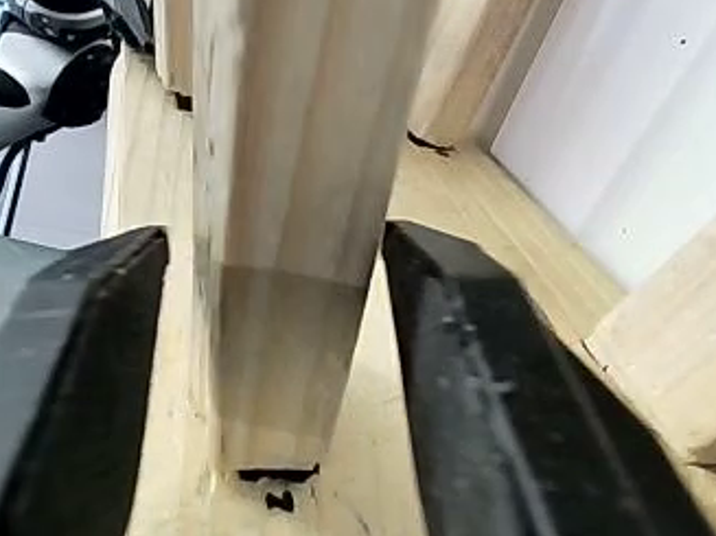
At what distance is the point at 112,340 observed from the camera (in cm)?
7.1

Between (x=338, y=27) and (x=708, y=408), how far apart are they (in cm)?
11.7

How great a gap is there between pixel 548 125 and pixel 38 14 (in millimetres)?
300

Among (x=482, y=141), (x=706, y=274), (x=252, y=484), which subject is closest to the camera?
(x=252, y=484)

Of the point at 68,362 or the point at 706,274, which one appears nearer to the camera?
the point at 68,362

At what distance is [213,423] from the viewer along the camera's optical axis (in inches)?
4.27

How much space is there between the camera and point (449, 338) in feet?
0.240

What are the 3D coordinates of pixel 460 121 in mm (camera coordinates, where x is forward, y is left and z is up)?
(264, -40, 58)

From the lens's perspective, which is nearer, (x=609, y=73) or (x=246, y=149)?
(x=246, y=149)

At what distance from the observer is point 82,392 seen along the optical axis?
6.3cm

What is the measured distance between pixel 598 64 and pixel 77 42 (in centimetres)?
30.4

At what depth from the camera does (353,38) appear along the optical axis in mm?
67

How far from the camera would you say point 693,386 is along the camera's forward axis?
0.150 meters

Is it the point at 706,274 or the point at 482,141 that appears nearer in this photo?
the point at 706,274

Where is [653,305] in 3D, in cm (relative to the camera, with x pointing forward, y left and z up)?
(16.0, -6.4, -0.7)

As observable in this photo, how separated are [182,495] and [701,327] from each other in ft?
0.348

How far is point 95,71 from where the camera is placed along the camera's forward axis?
15.52 inches

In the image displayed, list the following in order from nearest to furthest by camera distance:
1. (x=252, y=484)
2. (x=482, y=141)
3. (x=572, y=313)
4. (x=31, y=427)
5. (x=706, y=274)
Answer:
1. (x=31, y=427)
2. (x=252, y=484)
3. (x=706, y=274)
4. (x=572, y=313)
5. (x=482, y=141)

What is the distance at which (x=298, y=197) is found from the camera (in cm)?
8.0

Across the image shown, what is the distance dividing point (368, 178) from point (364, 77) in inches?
0.51

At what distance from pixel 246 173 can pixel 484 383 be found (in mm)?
34

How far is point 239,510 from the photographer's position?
10.9 centimetres

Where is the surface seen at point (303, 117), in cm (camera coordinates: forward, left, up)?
(7.2, 0.6, 1.7)
